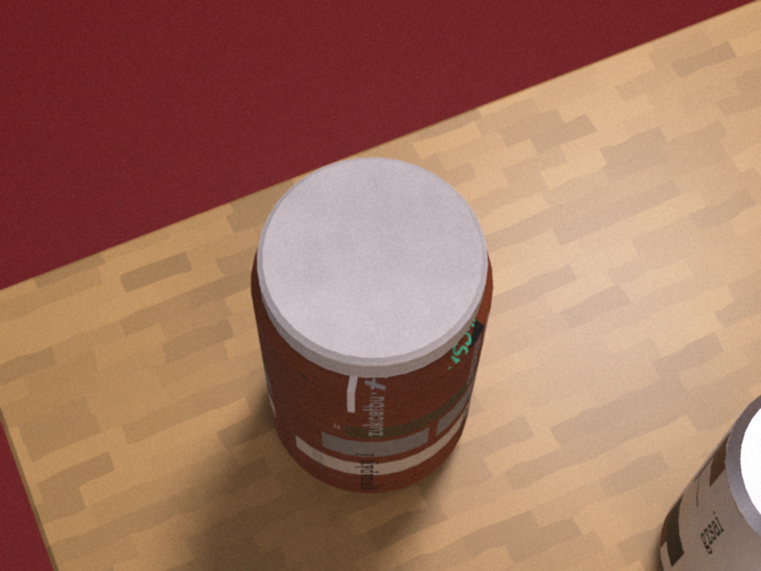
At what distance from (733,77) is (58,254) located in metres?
1.02

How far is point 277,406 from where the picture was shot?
0.54m

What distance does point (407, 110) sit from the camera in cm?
163.3

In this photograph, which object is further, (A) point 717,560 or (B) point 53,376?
(B) point 53,376

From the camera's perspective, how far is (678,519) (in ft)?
1.77

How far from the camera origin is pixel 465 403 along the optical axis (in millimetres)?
544

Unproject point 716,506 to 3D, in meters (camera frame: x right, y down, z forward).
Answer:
(0.117, 0.077, 0.485)

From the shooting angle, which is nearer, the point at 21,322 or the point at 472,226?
the point at 472,226

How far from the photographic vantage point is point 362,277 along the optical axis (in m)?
0.47

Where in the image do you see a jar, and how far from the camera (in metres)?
(371,320), 0.460 metres

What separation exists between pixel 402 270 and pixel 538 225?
0.606ft

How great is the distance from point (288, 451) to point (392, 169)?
15.5 centimetres

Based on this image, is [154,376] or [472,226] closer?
[472,226]

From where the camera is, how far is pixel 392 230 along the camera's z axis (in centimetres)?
47.4

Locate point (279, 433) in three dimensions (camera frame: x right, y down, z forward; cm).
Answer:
(-4.2, 6.1, 58.0)

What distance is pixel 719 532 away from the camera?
490 millimetres

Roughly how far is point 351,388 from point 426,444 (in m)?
0.08

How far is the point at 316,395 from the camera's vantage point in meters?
0.48
